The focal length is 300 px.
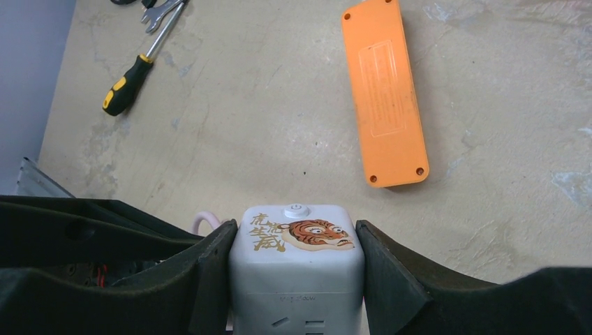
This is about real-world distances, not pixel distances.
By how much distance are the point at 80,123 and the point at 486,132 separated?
590mm

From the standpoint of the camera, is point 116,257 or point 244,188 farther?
point 244,188

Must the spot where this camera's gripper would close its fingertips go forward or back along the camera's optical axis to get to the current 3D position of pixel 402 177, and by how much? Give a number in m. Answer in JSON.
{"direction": "forward", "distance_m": 0.088}

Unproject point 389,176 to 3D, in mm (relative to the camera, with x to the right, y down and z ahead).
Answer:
(70, 4, 241)

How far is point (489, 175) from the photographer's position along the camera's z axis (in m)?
0.235

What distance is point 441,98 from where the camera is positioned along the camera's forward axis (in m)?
0.254

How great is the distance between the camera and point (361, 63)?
256mm

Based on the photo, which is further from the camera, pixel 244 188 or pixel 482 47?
pixel 244 188

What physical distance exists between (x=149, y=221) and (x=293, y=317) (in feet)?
0.324

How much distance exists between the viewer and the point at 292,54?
32.3 centimetres

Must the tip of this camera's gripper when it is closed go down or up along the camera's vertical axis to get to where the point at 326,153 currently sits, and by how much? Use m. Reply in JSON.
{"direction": "up", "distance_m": 0.044}

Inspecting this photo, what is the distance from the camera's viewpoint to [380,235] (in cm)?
12.2

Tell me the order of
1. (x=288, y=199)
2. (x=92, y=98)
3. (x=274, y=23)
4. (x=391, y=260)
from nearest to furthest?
(x=391, y=260) → (x=288, y=199) → (x=274, y=23) → (x=92, y=98)

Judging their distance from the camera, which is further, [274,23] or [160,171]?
[160,171]

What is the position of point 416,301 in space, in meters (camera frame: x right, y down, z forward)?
(0.029, 0.032, 0.075)

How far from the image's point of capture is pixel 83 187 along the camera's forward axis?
1.619 ft

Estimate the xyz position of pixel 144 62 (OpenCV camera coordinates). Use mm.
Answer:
(-216, -151, 415)

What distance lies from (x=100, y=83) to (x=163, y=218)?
0.263 metres

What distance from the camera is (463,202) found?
242 millimetres

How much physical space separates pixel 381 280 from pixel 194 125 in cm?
33.6

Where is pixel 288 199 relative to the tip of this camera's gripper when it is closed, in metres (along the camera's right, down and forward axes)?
(-0.011, 0.003, 0.168)

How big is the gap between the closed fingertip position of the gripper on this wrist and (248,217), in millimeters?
25

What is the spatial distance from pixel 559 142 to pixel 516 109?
0.036m

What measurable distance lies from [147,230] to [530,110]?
0.271m

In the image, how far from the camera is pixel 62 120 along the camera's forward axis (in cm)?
53.7

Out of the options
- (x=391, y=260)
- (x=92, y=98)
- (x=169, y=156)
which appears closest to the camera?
(x=391, y=260)

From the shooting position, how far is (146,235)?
133 mm
